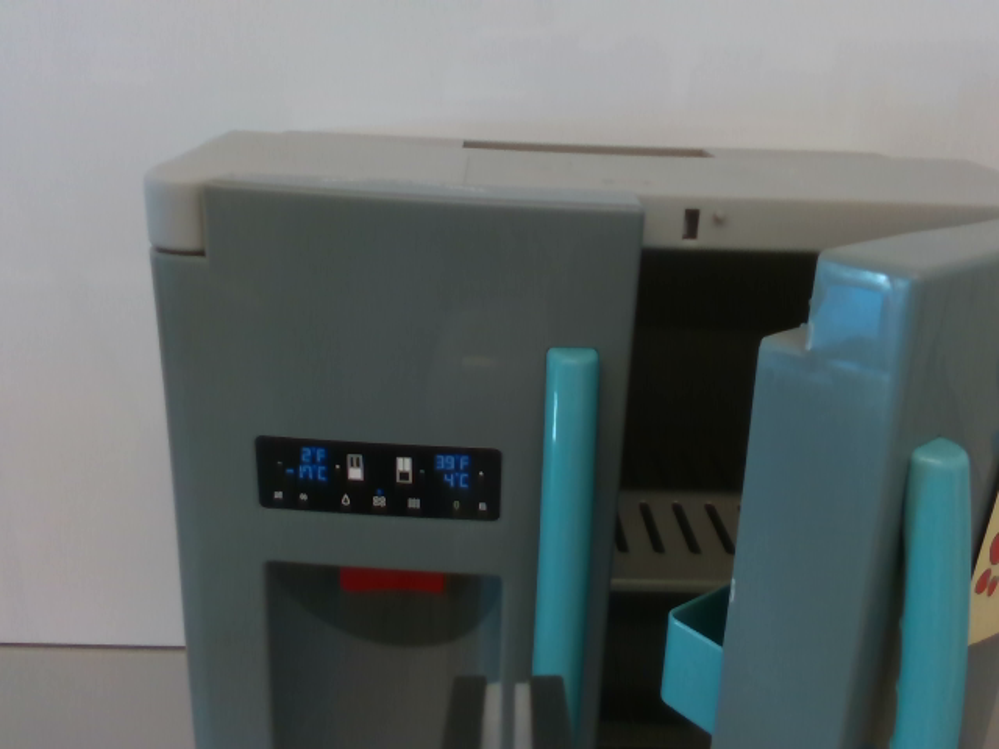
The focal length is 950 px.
How big is the teal door shelf at pixel [698, 663] along its longest side in mm? Roughly is fine.

43mm.

Give me a length estimate for the black display panel. Use mm. Roughly is fine.

84mm.

What depth would a depth sensor at the camera report for the black display panel in mm? Roughly is fine.

334mm.

Give me the depth of the recessed dispenser. Use mm. Roughly is fine.

396mm.

Could you estimate how far the teal vertical handle is from the camera in mm? Roughly is fine.

267mm.

